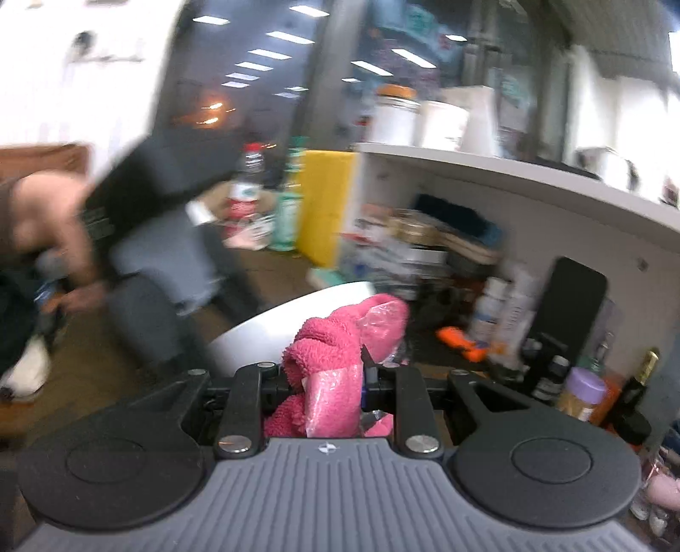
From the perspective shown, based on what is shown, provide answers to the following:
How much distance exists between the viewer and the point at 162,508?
36 mm

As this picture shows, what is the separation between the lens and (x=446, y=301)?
0.41 m

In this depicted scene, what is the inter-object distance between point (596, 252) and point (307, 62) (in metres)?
1.10

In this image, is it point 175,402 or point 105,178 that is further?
point 105,178

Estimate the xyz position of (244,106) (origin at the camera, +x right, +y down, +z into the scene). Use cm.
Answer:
(-29.2, -58.9, 95.2)

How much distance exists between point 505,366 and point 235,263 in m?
0.34

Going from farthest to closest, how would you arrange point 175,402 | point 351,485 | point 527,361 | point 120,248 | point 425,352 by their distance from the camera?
point 425,352 > point 527,361 > point 120,248 > point 175,402 > point 351,485

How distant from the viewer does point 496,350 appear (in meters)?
0.37

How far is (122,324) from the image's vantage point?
0.401 feet

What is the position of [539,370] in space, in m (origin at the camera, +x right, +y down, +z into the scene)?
(0.214, 0.094, 0.262)

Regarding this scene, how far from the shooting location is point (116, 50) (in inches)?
22.34

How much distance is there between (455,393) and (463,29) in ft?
6.20

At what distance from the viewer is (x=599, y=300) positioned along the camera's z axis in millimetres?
217

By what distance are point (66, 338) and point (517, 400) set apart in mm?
356

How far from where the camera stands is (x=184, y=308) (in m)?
0.17

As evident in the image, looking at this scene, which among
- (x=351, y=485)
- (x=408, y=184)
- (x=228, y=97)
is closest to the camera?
(x=351, y=485)

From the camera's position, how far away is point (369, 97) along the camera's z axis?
1150 millimetres

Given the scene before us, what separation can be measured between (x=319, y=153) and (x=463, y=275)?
0.36 m

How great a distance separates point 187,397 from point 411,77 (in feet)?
5.00

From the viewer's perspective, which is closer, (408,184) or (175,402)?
(175,402)

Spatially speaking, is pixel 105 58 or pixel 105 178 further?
pixel 105 58

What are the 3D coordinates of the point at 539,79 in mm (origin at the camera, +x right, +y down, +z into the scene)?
(1495, -1412, 1549)

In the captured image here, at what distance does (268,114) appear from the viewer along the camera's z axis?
1.00 meters
